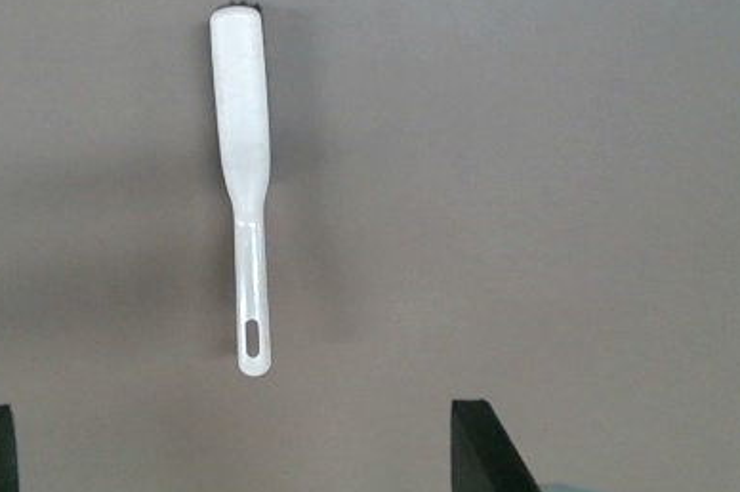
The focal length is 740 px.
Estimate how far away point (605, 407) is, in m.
0.64
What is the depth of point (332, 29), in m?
0.59
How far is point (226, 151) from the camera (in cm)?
57.3
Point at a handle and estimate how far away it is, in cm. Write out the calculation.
Location: (250, 233)
Endpoints: (250, 221), (254, 374)
Size in pixels = √((254 - 250)² + (374 - 221)²) = 153 px
True size ≈ 12.3 cm
Depth = focal length · true size / size in pixels = 740 · 12.3 / 153 = 59.5 cm
